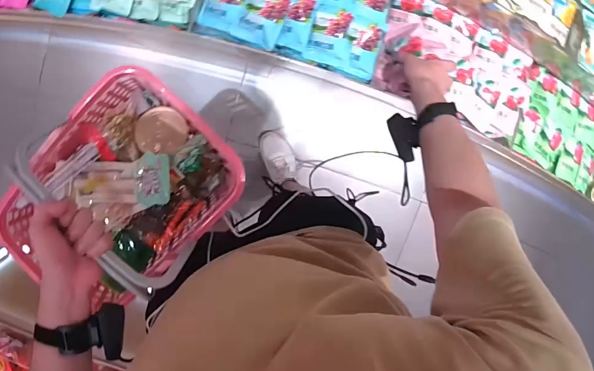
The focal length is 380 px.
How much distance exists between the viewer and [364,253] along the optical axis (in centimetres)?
53.9

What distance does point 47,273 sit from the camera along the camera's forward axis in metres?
0.341

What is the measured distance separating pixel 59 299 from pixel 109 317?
6.7 cm

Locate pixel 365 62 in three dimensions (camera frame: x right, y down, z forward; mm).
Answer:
(136, -229, 685)

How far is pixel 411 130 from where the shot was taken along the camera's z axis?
1.844 ft

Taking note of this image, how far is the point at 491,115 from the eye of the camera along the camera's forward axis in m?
0.739

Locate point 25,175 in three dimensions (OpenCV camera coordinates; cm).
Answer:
(-32.3, -1.8, 37.3)

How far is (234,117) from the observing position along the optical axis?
1.357 meters

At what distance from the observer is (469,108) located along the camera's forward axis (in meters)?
0.717

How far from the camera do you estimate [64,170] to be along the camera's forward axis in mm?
551

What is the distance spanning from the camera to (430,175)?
473 millimetres

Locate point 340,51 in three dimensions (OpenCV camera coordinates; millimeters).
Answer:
(88, -243, 668)

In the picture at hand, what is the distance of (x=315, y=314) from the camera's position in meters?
0.308
